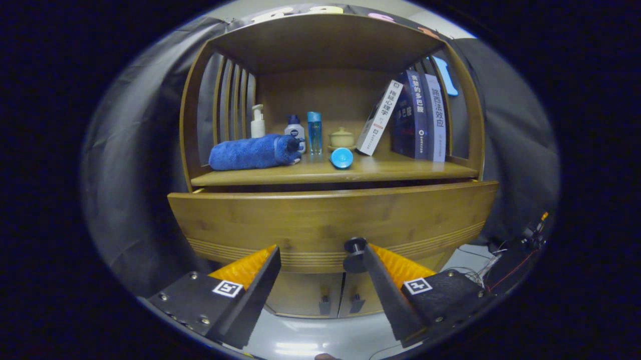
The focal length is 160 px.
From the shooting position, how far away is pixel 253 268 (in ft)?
0.32

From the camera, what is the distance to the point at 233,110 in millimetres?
367

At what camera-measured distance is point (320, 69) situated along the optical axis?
1.433ft

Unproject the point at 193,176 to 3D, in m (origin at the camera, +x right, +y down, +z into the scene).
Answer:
(-0.237, -0.022, 0.227)

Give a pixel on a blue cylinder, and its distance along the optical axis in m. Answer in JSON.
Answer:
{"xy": [341, 157], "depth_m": 0.230}

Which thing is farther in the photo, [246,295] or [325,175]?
[325,175]

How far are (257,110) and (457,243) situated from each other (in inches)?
23.33

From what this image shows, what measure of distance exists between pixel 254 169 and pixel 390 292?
28.6 centimetres

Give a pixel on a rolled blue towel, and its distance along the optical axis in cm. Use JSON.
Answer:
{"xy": [253, 151], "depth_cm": 26.2}

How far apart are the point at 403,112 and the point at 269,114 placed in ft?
1.43

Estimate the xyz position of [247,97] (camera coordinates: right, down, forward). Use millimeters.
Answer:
(-273, -366, 457)

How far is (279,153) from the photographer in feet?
0.88

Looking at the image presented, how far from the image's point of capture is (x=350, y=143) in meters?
0.43

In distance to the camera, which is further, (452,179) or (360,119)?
(360,119)

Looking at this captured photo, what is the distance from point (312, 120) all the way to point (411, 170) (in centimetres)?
32.4

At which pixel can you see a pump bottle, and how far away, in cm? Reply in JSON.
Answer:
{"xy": [257, 121], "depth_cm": 42.6}

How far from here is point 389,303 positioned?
2.65 inches

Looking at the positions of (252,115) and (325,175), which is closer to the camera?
(325,175)

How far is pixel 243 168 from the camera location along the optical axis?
278 millimetres

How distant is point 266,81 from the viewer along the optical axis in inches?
17.92

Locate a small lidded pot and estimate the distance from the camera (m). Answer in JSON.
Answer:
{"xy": [341, 137], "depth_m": 0.420}
